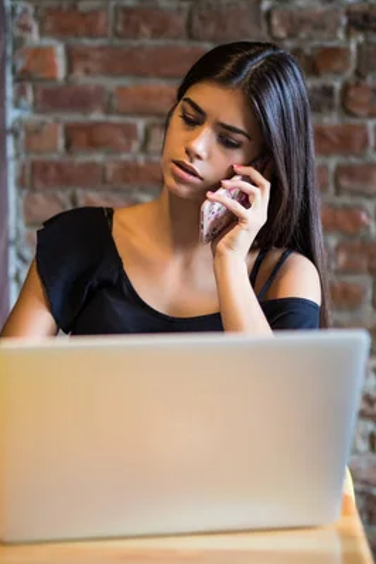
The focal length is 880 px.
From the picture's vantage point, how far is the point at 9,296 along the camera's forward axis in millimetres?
2119

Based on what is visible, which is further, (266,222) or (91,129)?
(91,129)

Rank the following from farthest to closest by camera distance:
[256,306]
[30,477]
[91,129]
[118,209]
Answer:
[91,129] > [118,209] > [256,306] > [30,477]

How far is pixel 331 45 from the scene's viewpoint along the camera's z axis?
201 cm

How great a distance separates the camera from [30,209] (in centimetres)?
210

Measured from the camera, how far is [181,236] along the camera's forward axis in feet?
5.42

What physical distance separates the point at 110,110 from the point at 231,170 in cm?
62

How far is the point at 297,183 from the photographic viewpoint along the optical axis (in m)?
1.58

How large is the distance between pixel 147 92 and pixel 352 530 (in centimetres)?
134

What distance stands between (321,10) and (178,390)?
1410 millimetres

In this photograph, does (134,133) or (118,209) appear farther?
(134,133)

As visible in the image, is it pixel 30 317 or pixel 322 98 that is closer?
pixel 30 317

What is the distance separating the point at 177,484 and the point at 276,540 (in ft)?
0.40

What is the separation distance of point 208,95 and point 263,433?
79 centimetres

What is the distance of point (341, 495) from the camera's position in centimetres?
92

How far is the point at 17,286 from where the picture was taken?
7.05 feet

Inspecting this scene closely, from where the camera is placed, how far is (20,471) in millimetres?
833

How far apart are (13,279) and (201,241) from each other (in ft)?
2.32

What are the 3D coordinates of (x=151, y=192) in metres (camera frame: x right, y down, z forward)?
(-0.09, -0.21, 2.09)

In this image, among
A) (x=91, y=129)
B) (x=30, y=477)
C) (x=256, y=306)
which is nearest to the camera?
(x=30, y=477)

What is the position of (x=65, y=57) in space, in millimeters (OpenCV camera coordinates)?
(-283, -520, 2027)

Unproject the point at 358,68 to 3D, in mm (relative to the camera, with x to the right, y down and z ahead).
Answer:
(387, -485, 2013)

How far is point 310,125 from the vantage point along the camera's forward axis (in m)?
1.60
